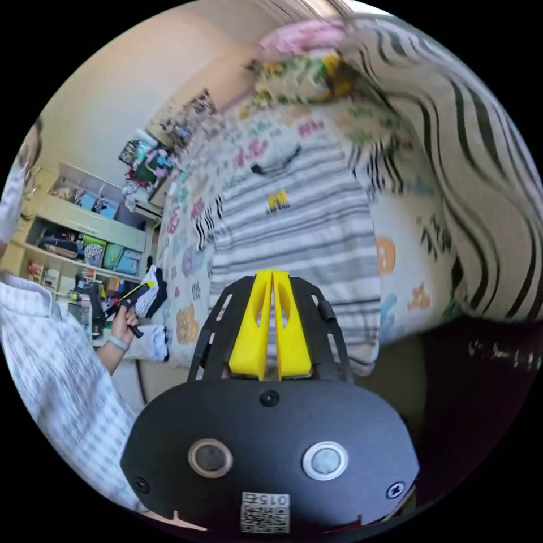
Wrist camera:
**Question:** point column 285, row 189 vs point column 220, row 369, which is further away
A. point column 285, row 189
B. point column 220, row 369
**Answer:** A.

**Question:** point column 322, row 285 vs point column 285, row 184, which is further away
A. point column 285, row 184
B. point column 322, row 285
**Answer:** A.

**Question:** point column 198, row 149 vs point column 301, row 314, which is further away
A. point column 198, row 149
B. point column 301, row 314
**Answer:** A.

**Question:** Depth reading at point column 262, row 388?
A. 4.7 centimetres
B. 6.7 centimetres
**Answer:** A.

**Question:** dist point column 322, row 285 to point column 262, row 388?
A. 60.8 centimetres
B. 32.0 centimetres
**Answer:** B.

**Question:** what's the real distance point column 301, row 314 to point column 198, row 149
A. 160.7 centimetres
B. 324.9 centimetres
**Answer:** A.

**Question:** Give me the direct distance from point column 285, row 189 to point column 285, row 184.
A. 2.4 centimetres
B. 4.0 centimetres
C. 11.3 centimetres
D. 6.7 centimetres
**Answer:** A.

